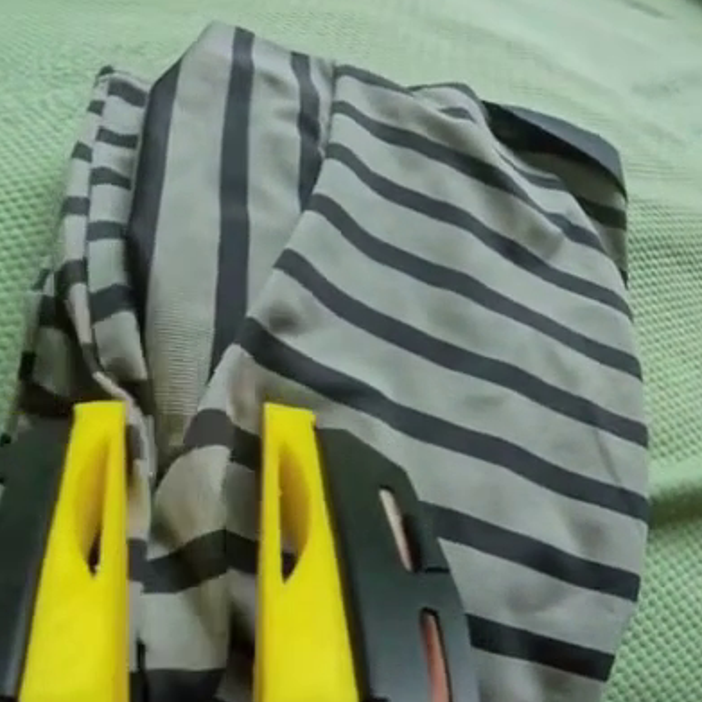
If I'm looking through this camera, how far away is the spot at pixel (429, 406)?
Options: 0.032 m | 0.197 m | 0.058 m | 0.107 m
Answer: 0.197 m
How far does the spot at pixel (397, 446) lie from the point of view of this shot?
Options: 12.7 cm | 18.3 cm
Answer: 18.3 cm
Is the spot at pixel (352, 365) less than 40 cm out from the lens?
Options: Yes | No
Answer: Yes
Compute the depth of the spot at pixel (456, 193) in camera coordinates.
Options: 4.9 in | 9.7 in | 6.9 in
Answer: 9.7 in
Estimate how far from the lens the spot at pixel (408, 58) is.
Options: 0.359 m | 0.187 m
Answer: 0.359 m
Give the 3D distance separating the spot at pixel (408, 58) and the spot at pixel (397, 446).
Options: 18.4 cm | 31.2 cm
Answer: 31.2 cm
